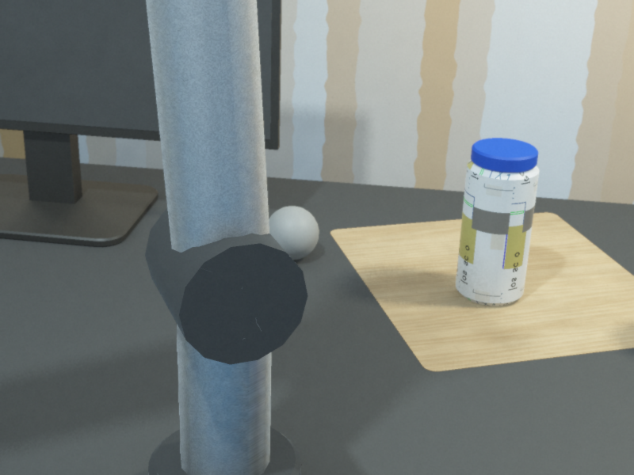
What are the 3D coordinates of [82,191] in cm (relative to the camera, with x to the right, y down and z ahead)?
(-27.7, -5.5, 116.5)

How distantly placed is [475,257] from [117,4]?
454mm

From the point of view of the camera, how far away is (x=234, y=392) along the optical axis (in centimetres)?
61.7

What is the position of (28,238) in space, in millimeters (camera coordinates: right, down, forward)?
(-312, 1, 1068)

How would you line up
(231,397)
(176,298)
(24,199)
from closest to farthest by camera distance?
(176,298) → (231,397) → (24,199)

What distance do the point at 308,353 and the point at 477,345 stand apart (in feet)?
0.504

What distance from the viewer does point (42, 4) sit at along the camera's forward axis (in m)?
1.045

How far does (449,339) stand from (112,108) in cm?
45.3

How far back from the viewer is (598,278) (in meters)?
1.028

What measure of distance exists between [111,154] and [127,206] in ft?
1.289

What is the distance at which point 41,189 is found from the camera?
1144mm

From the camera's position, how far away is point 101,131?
1094mm

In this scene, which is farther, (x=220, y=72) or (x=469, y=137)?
(x=469, y=137)

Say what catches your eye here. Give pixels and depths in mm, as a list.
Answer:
- ball [294,230]: 1014 mm

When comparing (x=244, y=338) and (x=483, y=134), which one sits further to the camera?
(x=483, y=134)

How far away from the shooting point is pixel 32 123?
3.616 feet

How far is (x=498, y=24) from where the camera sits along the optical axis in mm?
1361

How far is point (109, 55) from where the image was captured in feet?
3.467
